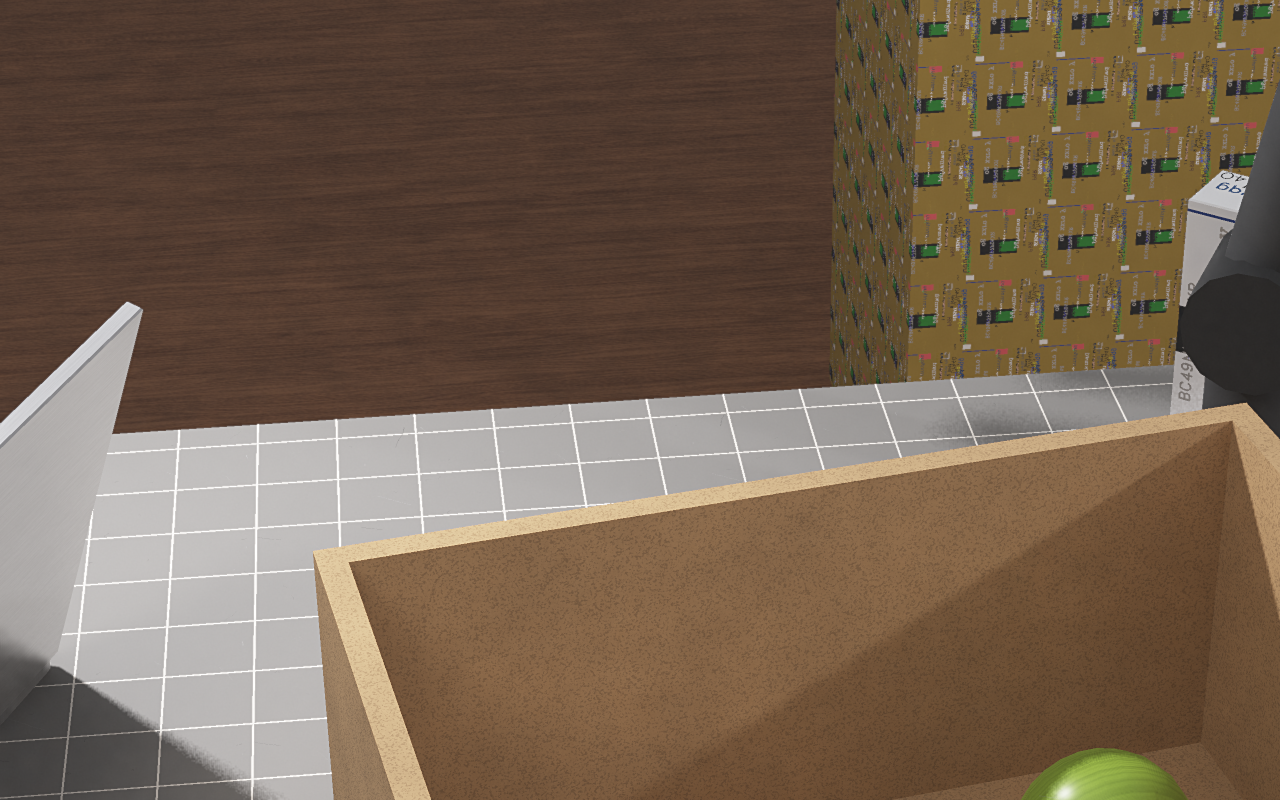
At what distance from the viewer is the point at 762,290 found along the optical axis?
343.6 centimetres

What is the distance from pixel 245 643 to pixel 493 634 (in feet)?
0.831

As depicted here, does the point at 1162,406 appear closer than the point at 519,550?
No

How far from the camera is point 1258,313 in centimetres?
129.6

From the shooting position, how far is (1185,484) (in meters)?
1.247

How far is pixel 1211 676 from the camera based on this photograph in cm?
129.8

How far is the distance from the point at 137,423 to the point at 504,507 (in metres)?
1.751

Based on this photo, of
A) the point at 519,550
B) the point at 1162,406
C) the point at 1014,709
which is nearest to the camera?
the point at 519,550

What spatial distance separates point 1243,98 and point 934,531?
4.977ft

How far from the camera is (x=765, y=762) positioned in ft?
4.129

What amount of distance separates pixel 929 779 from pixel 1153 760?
0.341 feet

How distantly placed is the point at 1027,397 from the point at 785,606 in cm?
41.3

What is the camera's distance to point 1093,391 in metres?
1.601

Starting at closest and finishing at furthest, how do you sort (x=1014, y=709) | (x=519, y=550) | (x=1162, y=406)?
(x=519, y=550) → (x=1014, y=709) → (x=1162, y=406)

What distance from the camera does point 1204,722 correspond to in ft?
4.308

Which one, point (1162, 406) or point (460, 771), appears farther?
point (1162, 406)

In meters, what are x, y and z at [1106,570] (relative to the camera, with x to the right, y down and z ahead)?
(0.199, 0.073, 1.258)

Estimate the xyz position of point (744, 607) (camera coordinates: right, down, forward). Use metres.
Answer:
(0.043, 0.086, 1.216)

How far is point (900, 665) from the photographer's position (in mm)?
1253

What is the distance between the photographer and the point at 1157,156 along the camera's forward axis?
2665 millimetres

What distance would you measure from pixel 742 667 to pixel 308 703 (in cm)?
23.8

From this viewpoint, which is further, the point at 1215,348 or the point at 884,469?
the point at 1215,348

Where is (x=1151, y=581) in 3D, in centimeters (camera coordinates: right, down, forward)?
(22.0, 7.8, 126.7)
